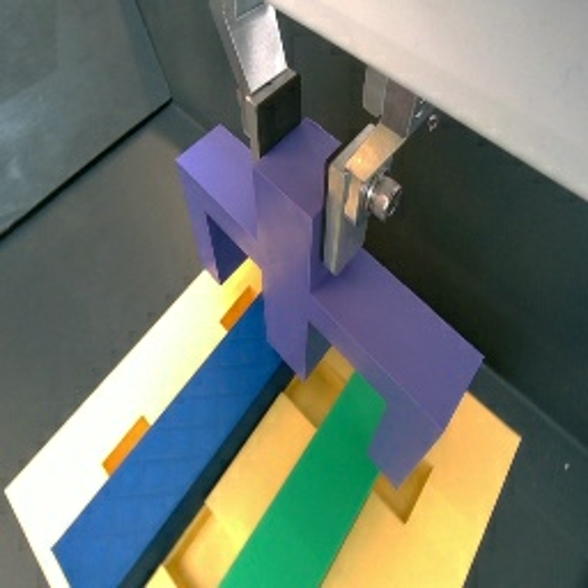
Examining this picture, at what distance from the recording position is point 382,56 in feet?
0.246

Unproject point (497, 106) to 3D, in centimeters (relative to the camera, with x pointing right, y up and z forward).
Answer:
(3.8, 2.5, 6.4)

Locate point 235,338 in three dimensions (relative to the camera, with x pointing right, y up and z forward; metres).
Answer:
(-0.033, -0.022, 0.229)

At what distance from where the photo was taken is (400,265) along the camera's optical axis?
12.88 inches

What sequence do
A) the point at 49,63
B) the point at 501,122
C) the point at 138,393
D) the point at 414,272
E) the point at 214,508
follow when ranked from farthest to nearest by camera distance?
the point at 49,63
the point at 414,272
the point at 138,393
the point at 214,508
the point at 501,122

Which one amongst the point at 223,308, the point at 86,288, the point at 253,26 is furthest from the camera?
the point at 86,288

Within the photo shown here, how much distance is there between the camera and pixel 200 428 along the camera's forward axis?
20.6 centimetres

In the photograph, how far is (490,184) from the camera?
0.787 feet

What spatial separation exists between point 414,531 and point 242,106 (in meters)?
0.192

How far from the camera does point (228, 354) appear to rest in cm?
22.4

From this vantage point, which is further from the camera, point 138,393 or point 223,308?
point 223,308

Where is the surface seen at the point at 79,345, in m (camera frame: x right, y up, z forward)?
(-0.188, -0.035, 0.321)

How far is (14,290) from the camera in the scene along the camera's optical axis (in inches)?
13.75

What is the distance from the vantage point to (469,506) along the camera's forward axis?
208mm

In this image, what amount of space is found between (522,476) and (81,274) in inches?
16.07

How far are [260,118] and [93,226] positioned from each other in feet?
1.049

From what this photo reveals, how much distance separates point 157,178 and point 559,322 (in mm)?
392

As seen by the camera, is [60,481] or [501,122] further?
[60,481]

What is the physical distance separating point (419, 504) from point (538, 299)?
0.463 feet

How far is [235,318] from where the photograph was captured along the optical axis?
283 millimetres

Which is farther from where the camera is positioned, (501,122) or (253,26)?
(253,26)

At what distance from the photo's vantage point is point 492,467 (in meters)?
0.217

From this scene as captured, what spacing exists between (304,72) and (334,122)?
41 mm
